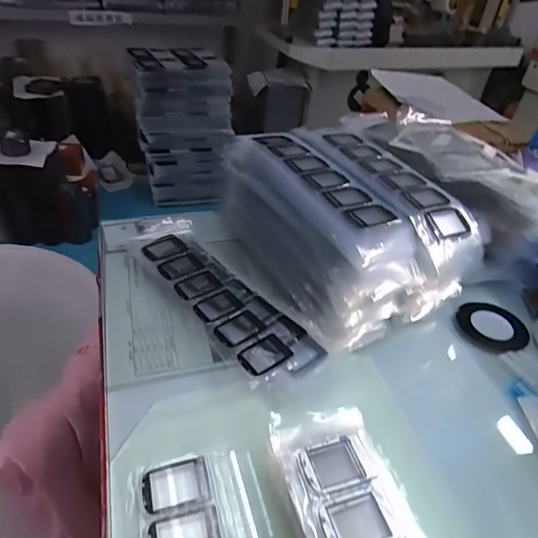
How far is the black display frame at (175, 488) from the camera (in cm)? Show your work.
Edges: (142, 494), (207, 477)
Actual span ≈ 5.3 cm
Apparent span = √((207 − 142)² + (494 − 477)²) = 67 px
Focal length ≈ 430 px
Depth = focal length × actual span / apparent span = 430 × 5.3 / 67 = 34.0 cm
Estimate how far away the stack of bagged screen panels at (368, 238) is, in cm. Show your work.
Edges: (224, 222), (477, 222)
Actual span ≈ 32.3 cm
Apparent span = 477 − 224 = 253 px
Depth = focal length × actual span / apparent span = 430 × 32.3 / 253 = 54.9 cm
